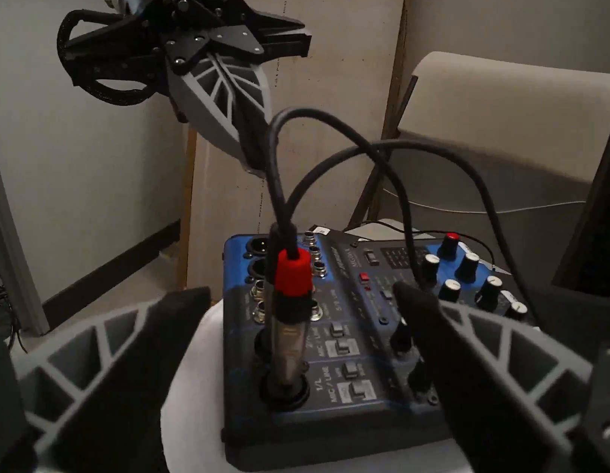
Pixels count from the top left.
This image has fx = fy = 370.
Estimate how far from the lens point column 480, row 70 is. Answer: Approx. 75.9 cm
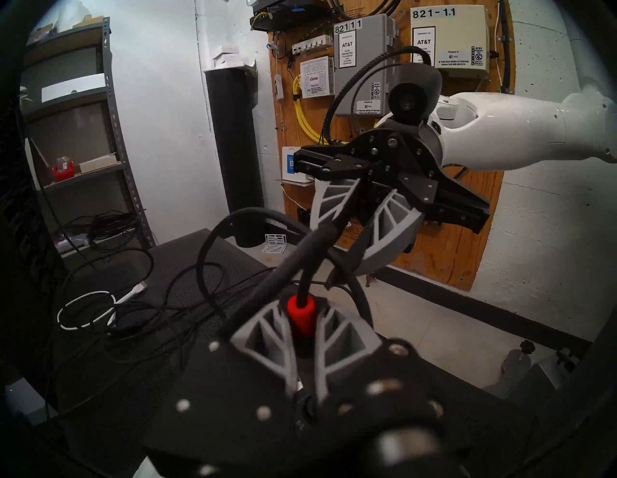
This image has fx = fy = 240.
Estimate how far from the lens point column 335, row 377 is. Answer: Approx. 7.0 cm
